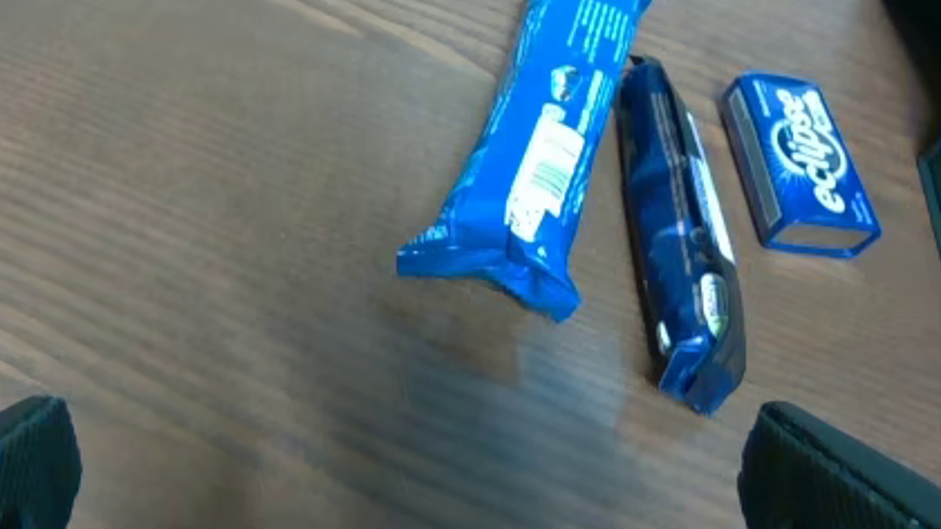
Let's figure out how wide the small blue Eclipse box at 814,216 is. 0.041 m
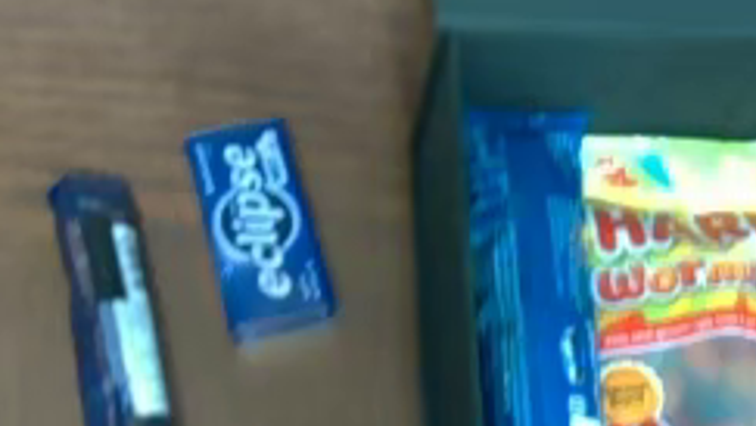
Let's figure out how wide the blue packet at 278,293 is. 0.037 m
